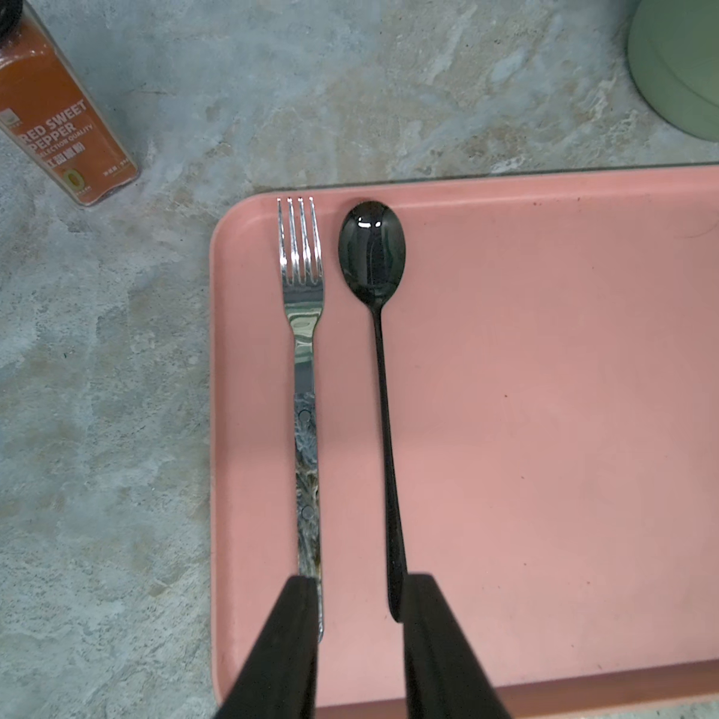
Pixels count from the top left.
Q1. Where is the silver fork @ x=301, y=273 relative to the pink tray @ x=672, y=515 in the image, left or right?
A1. left

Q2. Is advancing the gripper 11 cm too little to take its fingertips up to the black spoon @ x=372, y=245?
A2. Yes.

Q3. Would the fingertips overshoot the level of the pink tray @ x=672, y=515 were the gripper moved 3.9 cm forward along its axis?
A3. No.

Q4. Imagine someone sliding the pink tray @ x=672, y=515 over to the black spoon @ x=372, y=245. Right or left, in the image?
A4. left

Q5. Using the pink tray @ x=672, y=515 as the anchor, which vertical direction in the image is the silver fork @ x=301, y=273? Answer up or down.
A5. up

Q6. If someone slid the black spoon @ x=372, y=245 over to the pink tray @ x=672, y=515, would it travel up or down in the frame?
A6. down

